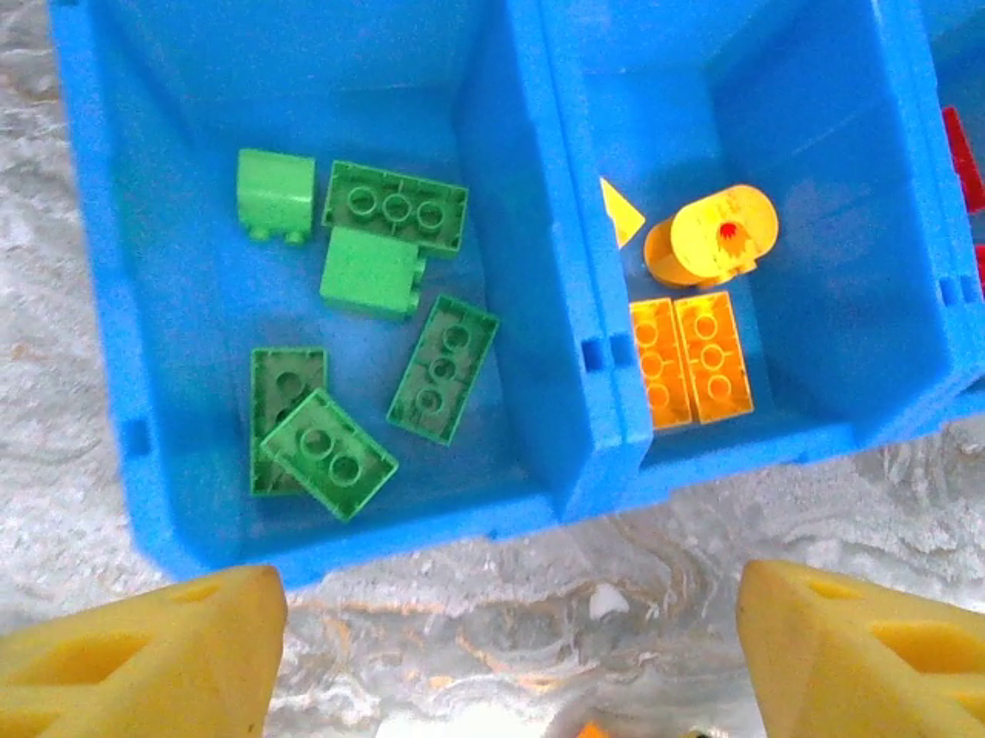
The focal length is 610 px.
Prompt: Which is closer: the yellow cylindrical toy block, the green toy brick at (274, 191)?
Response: The green toy brick.

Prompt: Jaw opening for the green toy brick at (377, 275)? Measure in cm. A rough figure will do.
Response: Approximately 4cm.

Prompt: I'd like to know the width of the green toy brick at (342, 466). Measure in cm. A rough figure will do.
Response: Approximately 3cm.

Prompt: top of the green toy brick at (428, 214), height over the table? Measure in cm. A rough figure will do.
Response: Approximately 3cm.

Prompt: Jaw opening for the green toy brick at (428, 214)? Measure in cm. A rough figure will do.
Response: Approximately 3cm.

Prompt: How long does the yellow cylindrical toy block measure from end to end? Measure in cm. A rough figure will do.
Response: Approximately 7cm.

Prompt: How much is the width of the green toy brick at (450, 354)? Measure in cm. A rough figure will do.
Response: Approximately 3cm.

